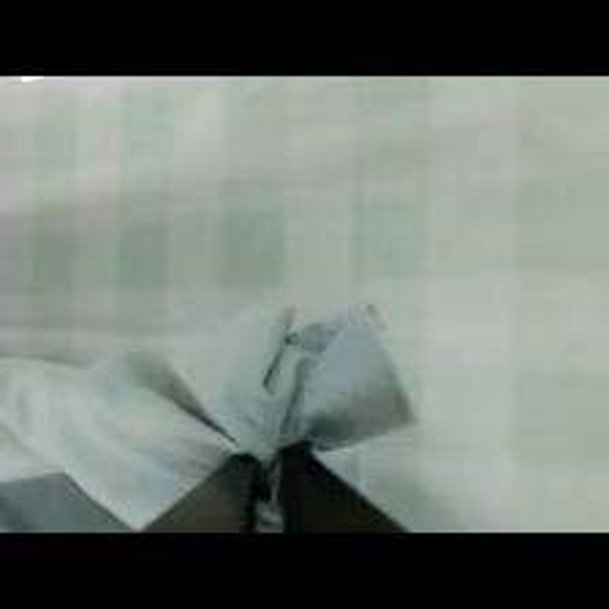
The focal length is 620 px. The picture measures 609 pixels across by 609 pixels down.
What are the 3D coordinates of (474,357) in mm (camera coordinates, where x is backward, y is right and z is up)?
(-292, 98, -9)

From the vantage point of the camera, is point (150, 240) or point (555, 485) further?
point (150, 240)

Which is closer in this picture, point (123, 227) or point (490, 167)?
point (490, 167)

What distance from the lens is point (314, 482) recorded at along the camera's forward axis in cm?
15.8

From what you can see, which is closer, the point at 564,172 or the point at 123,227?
the point at 564,172

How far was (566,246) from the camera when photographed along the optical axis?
27.3cm

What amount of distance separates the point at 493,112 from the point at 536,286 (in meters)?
0.085

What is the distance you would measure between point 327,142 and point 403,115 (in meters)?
0.042

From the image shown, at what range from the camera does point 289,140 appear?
1.132 feet

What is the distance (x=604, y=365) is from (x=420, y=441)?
8.8 centimetres

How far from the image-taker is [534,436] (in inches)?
10.88

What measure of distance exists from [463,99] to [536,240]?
0.078m

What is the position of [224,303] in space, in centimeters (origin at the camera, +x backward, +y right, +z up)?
(-36.6, -2.4, 2.1)

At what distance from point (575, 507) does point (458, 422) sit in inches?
2.32

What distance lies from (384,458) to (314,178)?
0.153 meters

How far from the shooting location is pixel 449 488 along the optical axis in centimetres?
29.6

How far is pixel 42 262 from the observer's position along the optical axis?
0.447m

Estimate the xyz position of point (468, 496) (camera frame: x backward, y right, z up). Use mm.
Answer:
(-291, 95, -74)

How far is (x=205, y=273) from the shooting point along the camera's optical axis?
1.227 feet

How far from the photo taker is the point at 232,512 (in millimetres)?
141

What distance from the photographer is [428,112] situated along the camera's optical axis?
12.14 inches
